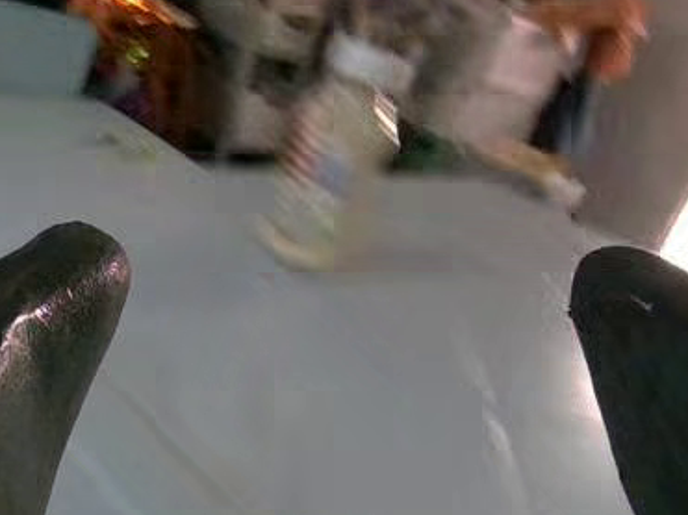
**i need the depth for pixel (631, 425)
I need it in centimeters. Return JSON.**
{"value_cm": 9.0}

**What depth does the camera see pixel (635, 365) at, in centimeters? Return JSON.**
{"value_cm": 8.9}

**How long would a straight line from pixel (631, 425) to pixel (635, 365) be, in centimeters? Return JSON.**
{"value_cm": 0.7}

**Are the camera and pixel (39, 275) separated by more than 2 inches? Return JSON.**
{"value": true}

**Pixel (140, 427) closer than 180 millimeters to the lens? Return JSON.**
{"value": false}

